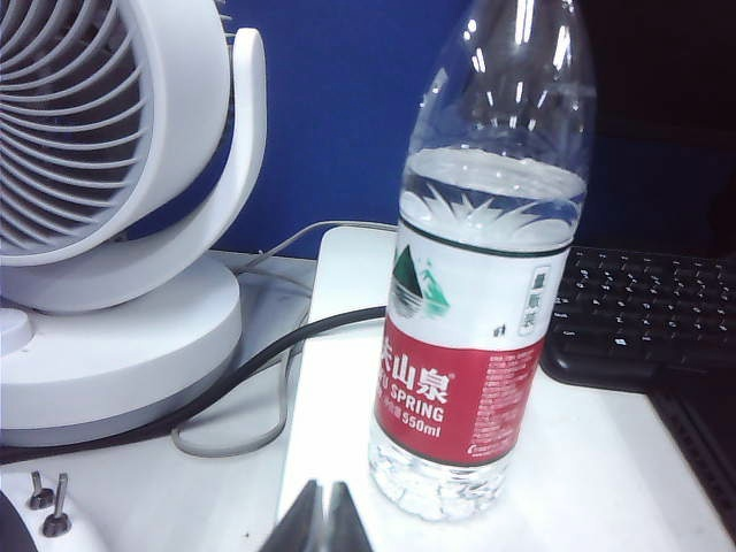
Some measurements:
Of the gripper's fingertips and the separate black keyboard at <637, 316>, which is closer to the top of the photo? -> the separate black keyboard at <637, 316>
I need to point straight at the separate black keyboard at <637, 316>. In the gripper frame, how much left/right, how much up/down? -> right: 18.2 cm / down: 11.5 cm
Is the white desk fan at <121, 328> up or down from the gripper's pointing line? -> down
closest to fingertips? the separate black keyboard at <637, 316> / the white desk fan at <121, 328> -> the white desk fan
